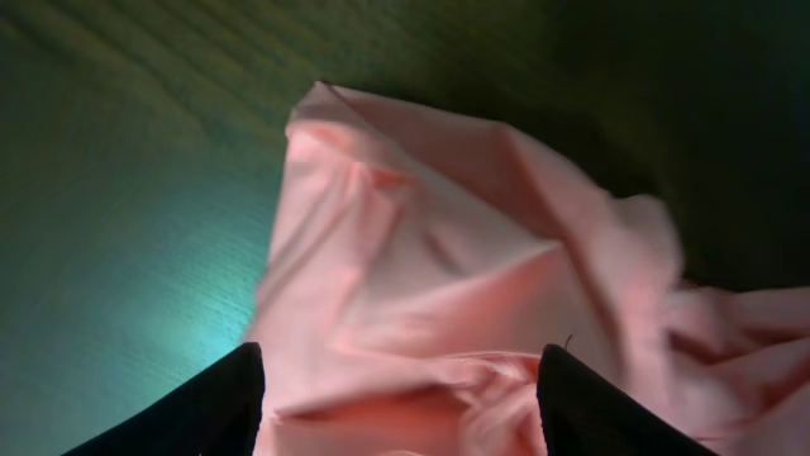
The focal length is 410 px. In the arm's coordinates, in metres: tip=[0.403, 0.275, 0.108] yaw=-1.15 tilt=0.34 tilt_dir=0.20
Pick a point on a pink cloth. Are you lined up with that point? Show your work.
Pink cloth: pixel (460, 255)
Where the gripper would land: (388, 298)
Offset right in the image: about 0.028 m
Offset up in the image: about 0.017 m
Image right, in the arm's axes = (cos(yaw), sin(yaw)) = (cos(-1.15), sin(-1.15)) = (0.408, -0.913)
Image up, in the arm's axes = (-sin(yaw), cos(yaw)) = (0.913, 0.408)
Move = offset right * image right + offset up * image up = 0.028 * (0.408, -0.913) + 0.017 * (0.913, 0.408) = (0.027, -0.019) m
Target = tip + move = (0.403, 0.275) + (0.027, -0.019) = (0.430, 0.256) m
Length of the move = sqrt(0.027^2 + (-0.019)^2) = 0.033 m
Lined up (within 0.02 m)? 0.033 >= 0.02, so no
